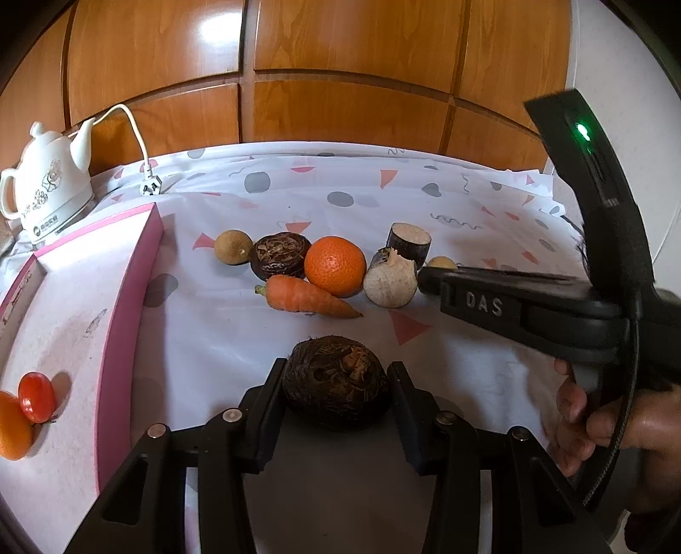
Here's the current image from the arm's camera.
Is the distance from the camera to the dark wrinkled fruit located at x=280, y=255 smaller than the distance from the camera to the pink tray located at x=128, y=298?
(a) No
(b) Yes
(a) No
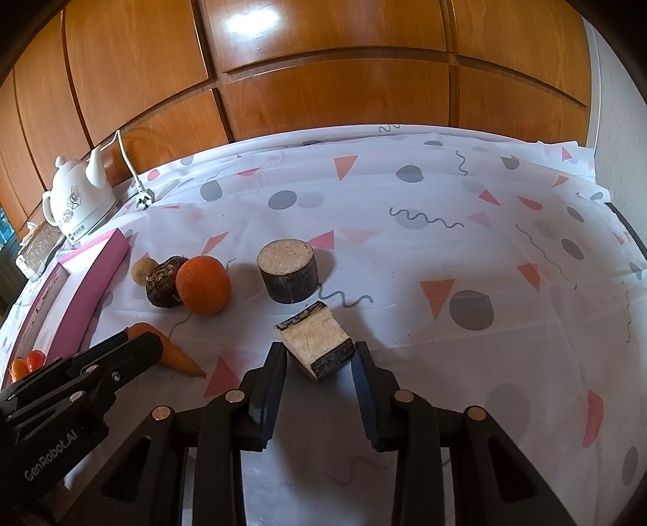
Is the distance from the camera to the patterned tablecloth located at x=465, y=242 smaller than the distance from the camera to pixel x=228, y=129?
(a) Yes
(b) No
(a) Yes
